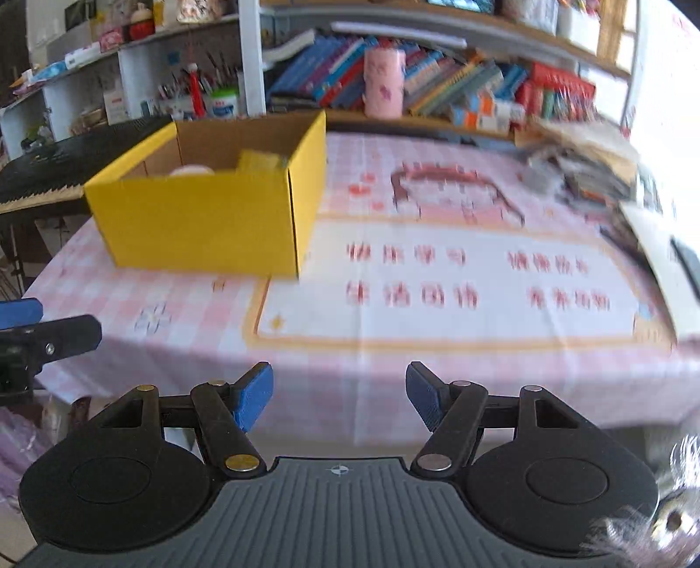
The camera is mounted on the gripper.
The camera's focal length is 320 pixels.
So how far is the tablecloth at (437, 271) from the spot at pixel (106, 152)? They're about 757 millimeters apart.
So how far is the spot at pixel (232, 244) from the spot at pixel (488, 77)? They're about 723 millimeters apart.
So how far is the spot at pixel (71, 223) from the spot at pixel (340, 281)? They're about 1227 millimeters apart.
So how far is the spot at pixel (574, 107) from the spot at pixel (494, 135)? They're about 248 millimeters apart.
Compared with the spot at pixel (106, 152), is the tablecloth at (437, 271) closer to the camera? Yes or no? Yes
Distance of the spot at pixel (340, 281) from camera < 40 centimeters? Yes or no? Yes
